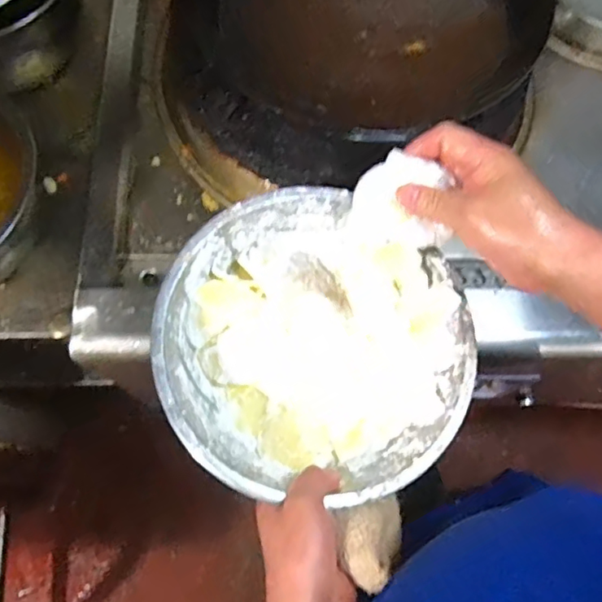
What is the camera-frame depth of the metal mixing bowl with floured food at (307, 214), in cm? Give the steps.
Edge pixels: (149, 346), (477, 348)
Physical span parallel to the image plane ≈ 28.8 cm
Apparent span = √((477 - 149)² + (348 - 346)²) = 328 px
Focal length ≈ 580 px
Depth = focal length × physical span / apparent span = 580 × 28.8 / 328 = 50.9 cm
